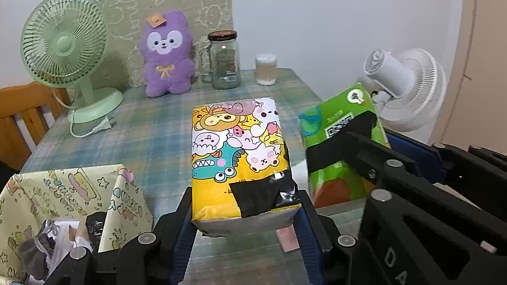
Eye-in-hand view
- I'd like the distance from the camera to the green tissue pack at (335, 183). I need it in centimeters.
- about 13.2cm
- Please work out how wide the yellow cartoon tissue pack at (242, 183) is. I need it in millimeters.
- about 47mm
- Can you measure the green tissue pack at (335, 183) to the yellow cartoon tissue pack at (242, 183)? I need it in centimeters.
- about 6.0cm
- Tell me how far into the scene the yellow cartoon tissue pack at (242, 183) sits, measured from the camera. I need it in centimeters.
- about 10.7cm
